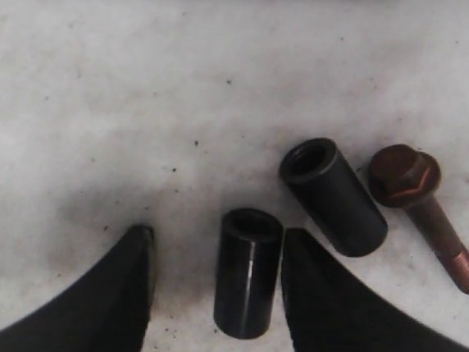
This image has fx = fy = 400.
Operator: If the items were numbered upward starting from the bottom of the picture, which of the copper bolt at x=416, y=196 or the black sleeve at x=248, y=273 gets the smaller number?
Robot: the black sleeve
Operator: If a pointer landed on the copper bolt at x=416, y=196 when it was meant for the black sleeve at x=248, y=273, which direction would correct it, left or right?
Robot: left
Operator: If you tore the picture into two strips with a vertical tear separating the copper bolt at x=416, y=196 from the black sleeve at x=248, y=273, which strip would the copper bolt at x=416, y=196 be on, the right or left strip?
Robot: right
Operator: With y measured downward from the top of the image, whose center has the higher y number, the copper bolt at x=416, y=196 or the black sleeve at x=248, y=273?
Robot: the black sleeve
